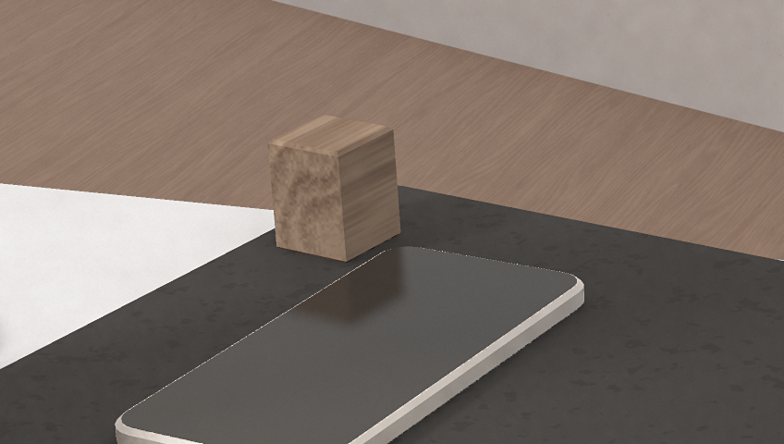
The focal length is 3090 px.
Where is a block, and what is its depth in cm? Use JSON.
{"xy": [334, 188], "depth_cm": 101.6}
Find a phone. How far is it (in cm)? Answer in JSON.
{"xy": [361, 354], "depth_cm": 93.2}
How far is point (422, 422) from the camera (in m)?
0.903
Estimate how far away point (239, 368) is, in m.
0.928
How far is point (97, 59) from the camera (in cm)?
440.6
